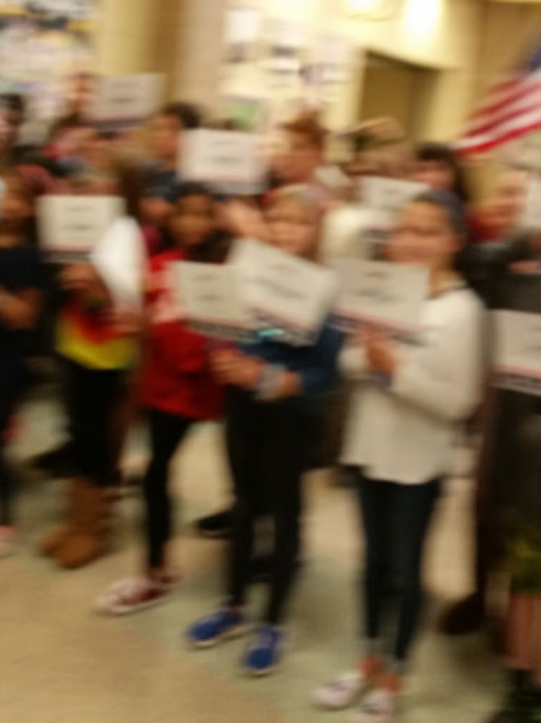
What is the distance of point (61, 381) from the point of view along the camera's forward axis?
138 inches

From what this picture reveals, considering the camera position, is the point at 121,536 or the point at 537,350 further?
the point at 121,536

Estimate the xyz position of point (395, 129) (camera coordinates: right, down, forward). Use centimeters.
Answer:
(59, -109, 452)

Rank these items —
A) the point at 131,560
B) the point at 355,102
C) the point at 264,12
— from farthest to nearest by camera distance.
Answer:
the point at 355,102 > the point at 264,12 > the point at 131,560

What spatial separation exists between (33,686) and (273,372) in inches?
39.5

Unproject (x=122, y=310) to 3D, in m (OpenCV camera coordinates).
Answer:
(-0.42, -0.15, 2.78)

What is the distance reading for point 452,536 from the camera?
12.5 ft

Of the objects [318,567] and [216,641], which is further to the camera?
[318,567]

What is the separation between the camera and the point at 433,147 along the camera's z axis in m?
3.55

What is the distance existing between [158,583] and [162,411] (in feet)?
1.90

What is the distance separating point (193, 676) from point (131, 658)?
0.61ft

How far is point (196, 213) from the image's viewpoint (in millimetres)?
2727

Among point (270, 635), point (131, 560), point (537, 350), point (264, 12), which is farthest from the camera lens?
point (264, 12)

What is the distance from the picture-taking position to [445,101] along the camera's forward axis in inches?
359

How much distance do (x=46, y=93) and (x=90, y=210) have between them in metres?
3.14

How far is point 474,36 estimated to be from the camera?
29.8 ft

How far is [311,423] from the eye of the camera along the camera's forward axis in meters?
2.59

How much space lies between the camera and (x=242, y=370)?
2.39 m

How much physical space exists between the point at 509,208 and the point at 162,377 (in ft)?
4.65

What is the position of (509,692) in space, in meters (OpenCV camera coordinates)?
(0.62, 0.85, 2.51)

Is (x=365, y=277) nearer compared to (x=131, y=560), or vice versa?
(x=365, y=277)

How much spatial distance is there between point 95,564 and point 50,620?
0.38m

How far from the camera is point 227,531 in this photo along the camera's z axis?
11.6ft
